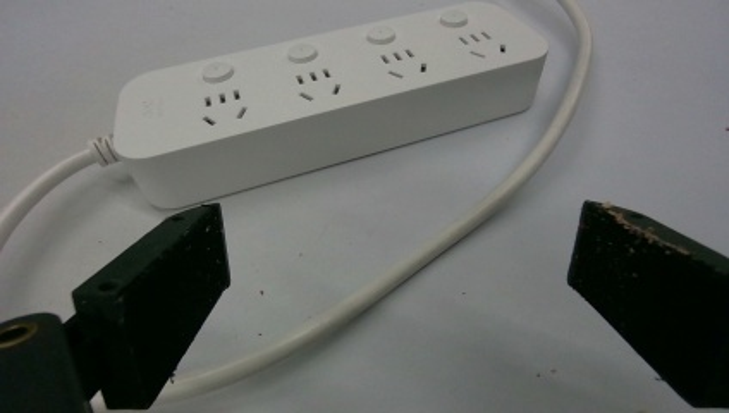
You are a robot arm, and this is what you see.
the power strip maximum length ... 19.5 cm.
